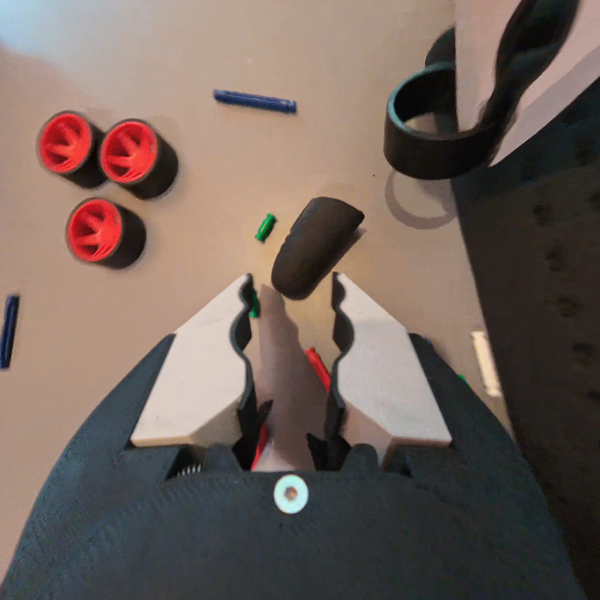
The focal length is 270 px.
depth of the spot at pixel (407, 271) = 6.2 inches
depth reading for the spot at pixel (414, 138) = 4.1 inches
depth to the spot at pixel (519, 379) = 5.4 inches
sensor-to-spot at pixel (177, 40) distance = 7.4 inches
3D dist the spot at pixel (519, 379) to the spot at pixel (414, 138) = 4.9 inches
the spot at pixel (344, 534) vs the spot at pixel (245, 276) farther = The spot at pixel (245, 276)
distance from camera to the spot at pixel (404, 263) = 6.3 inches
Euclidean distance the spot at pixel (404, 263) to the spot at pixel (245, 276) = 3.6 inches
